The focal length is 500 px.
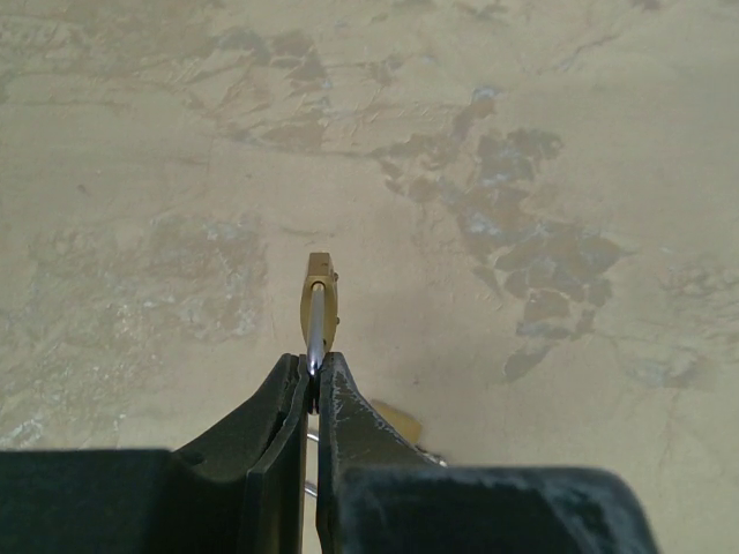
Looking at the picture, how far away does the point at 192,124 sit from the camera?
1.074 feet

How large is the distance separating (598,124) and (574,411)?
0.655ft

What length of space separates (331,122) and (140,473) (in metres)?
0.327

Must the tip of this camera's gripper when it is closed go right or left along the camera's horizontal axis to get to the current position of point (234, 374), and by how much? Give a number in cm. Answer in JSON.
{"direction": "left", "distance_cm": 6.2}

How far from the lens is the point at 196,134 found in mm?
325

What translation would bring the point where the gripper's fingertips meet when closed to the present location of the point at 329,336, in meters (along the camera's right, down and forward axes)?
(0.002, -0.006, 0.021)

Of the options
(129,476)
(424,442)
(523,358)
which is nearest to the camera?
(129,476)

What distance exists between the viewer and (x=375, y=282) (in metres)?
0.306

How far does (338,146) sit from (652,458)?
26.8 centimetres

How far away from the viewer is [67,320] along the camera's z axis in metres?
0.281

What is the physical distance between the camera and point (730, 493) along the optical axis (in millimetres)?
288

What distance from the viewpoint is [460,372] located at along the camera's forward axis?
294 mm

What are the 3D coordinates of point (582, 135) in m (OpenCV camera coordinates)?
(0.147, -0.098, 0.352)

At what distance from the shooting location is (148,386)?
0.900 feet

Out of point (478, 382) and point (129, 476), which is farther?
point (478, 382)

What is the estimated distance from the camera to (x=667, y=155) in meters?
0.353

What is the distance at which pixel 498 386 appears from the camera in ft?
0.963

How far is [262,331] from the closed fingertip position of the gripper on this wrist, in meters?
0.151

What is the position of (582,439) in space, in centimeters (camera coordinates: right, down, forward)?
(12.2, 9.3, 28.9)

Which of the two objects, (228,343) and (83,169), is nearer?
(228,343)

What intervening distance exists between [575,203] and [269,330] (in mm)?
215

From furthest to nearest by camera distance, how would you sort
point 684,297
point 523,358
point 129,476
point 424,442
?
point 684,297 > point 523,358 > point 424,442 > point 129,476

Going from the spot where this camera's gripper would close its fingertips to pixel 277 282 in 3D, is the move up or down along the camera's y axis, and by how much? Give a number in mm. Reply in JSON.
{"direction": "up", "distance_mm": 23}

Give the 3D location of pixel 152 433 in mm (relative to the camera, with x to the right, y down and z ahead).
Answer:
(-120, 87, 267)

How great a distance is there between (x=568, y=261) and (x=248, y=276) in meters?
0.201

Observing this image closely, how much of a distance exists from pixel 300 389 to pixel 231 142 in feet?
0.845

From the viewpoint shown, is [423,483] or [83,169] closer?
[423,483]
